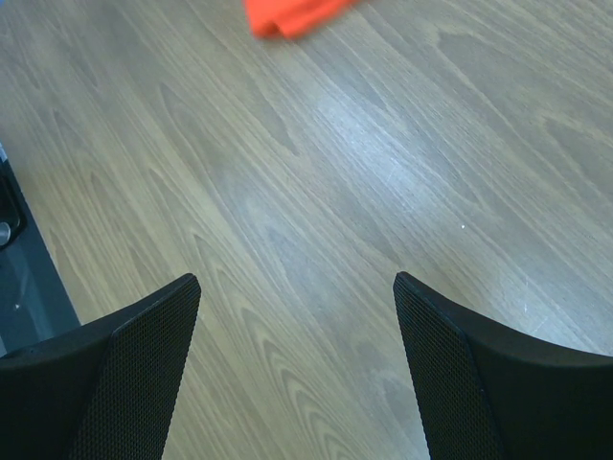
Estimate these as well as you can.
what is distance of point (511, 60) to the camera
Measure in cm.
27.7 centimetres.

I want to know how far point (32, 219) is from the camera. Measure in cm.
46.8 centimetres.

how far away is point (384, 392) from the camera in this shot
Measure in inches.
11.3 inches.

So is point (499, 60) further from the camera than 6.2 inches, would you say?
Yes.

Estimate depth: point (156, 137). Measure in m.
0.401 metres.

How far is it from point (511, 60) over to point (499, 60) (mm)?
8 millimetres.

